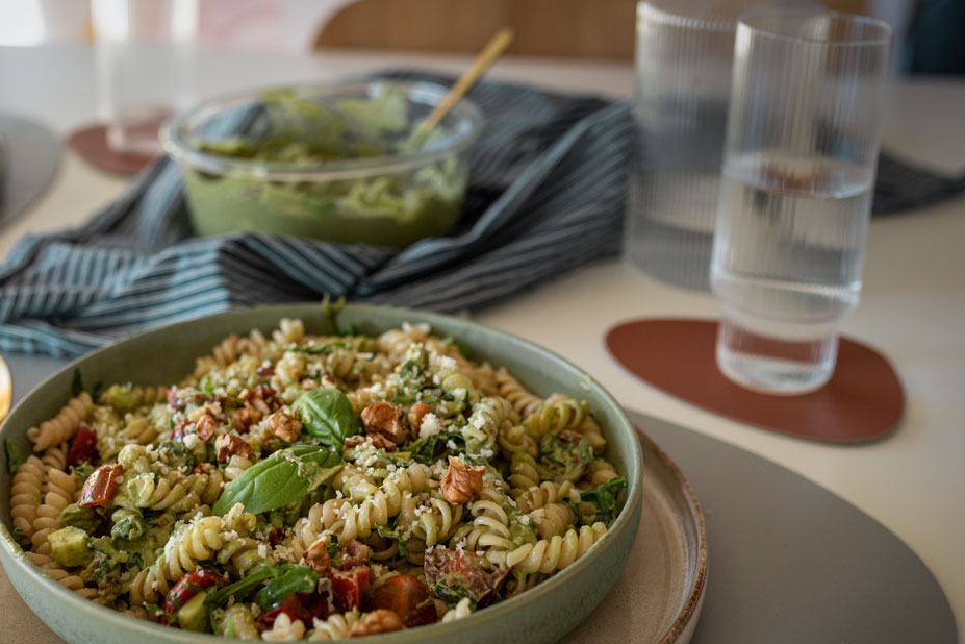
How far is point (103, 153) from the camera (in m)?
0.957
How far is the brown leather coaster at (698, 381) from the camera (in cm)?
68.6
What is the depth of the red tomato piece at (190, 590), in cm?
50.1
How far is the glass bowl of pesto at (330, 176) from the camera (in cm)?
79.0
